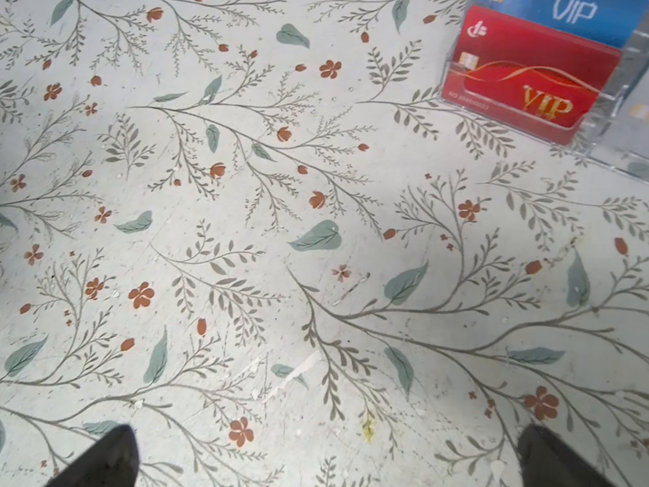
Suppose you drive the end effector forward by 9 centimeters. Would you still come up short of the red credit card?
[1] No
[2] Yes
2
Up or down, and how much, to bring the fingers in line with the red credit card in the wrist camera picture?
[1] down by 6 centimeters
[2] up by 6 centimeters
2
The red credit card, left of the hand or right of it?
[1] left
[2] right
2
